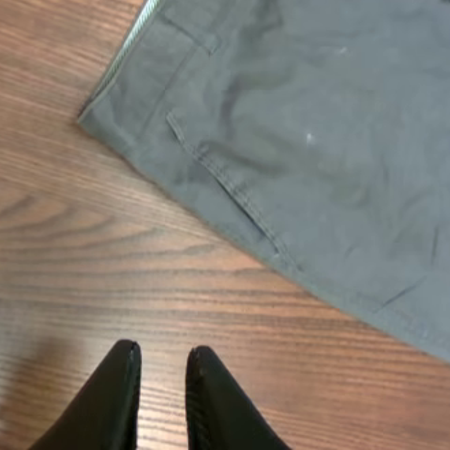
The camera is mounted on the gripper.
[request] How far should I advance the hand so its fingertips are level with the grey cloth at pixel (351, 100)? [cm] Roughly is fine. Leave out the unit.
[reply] 27
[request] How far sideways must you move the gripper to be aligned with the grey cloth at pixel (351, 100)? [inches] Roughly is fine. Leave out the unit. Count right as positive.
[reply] +6
